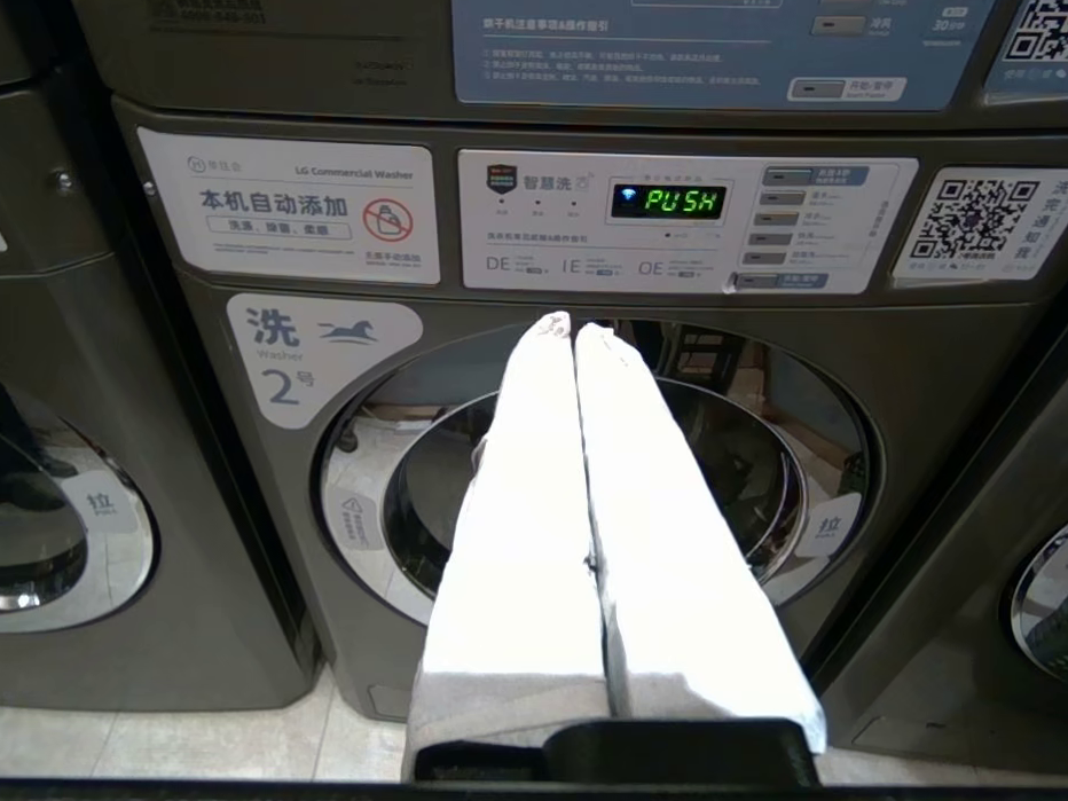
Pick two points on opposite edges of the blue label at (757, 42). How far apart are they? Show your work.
Actual size ≈ 27.7 cm
Endpoints: (454, 42), (975, 42)
Size in pixels = 975 - 454 = 521 px
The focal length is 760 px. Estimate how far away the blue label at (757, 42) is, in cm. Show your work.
Distance from the camera = focal length × actual size / size in pixels = 760 × 27.7 / 521 = 40.4 cm
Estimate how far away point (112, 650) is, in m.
1.002
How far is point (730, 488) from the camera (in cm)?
71.0
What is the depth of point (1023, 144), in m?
0.446
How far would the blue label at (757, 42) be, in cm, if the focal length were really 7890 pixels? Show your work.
Distance from the camera = focal length × actual size / size in pixels = 7890 × 27.7 / 521 = 419.5 cm
